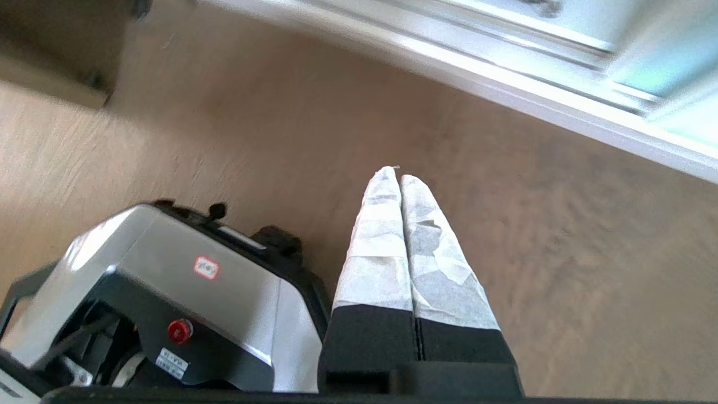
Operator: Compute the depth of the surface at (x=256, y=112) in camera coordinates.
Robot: 72.7 cm
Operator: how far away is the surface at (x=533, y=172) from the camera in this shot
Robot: 61.1 cm
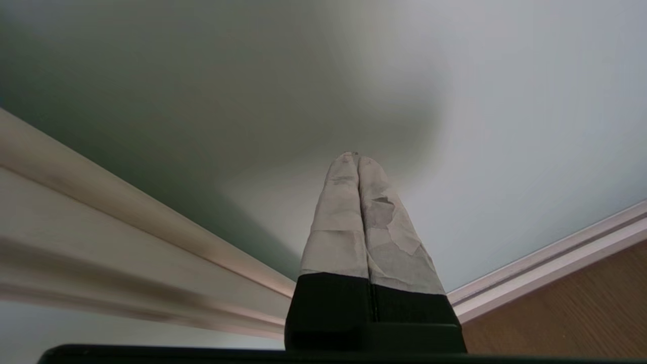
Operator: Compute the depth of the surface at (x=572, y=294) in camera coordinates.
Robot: 65.8 cm
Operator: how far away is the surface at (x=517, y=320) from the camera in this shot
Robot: 65.8 cm
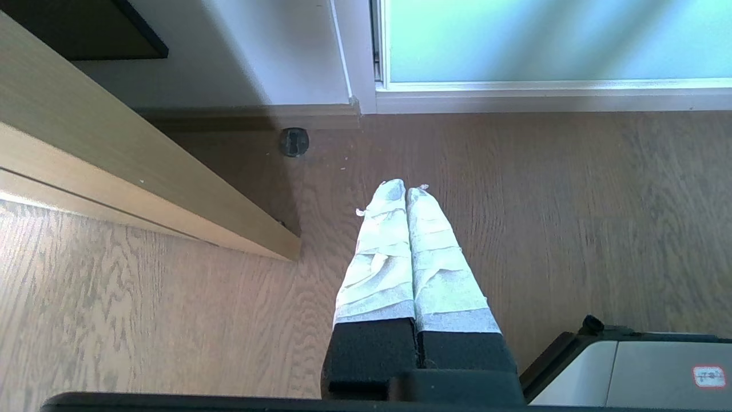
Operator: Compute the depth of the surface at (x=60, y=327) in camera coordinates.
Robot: 69.9 cm
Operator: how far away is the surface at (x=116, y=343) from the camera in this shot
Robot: 68.5 cm
